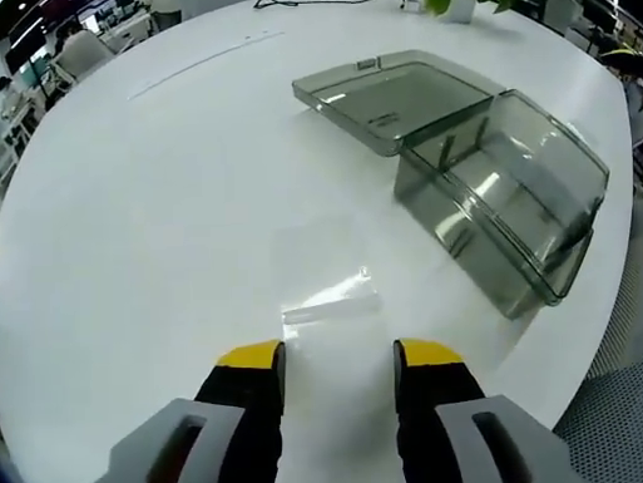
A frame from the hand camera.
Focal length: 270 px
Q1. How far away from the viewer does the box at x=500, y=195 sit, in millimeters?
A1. 160

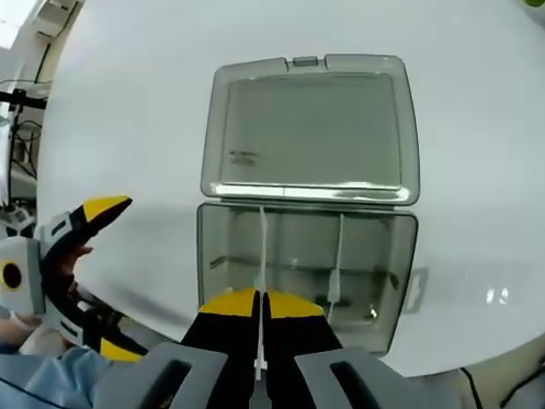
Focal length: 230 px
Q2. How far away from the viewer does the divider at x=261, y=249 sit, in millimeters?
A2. 205

